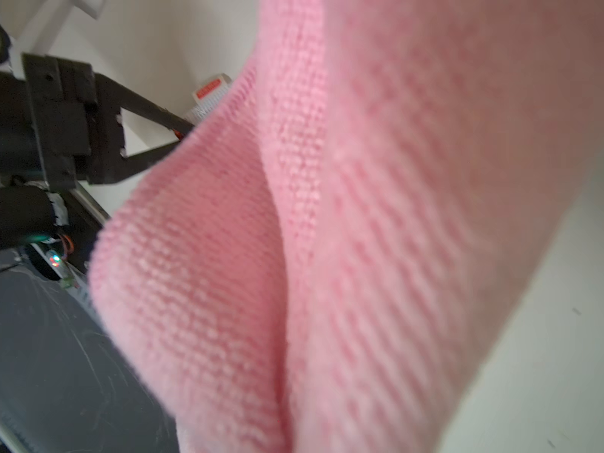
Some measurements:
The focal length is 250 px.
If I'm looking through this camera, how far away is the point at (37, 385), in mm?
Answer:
389 mm.
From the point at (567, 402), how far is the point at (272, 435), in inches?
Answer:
10.6 in.
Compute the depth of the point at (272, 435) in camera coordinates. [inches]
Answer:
2.4 in.
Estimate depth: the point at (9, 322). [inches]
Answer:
14.5 in.
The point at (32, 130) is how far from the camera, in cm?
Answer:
14.1 cm.
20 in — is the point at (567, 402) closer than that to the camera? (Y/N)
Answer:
Y.
